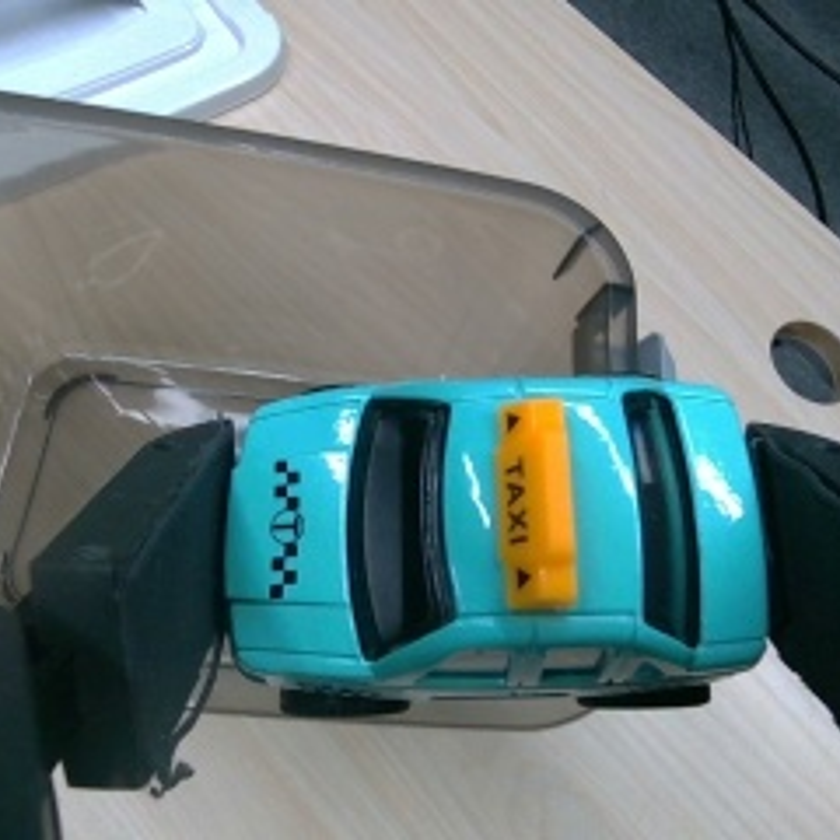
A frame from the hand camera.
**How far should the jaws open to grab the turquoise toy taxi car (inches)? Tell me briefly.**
Maybe 1.3 inches.

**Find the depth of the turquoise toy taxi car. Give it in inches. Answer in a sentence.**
That's 3.0 inches.

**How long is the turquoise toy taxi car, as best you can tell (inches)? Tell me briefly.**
Estimated 2.3 inches.

